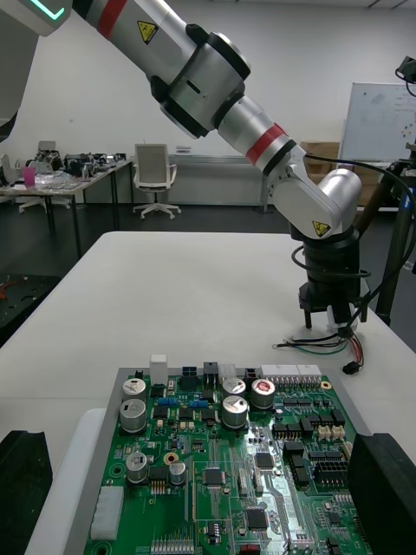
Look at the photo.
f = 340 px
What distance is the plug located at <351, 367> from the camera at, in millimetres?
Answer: I'd estimate 534 millimetres.
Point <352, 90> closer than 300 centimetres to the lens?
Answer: no
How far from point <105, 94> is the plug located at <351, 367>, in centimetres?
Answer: Best guess: 544.1 centimetres.
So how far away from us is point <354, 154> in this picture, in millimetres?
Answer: 4541 millimetres from the camera.
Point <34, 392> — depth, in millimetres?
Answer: The depth is 473 millimetres.
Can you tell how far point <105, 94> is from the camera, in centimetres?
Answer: The camera is 489.6 centimetres from point <105, 94>.
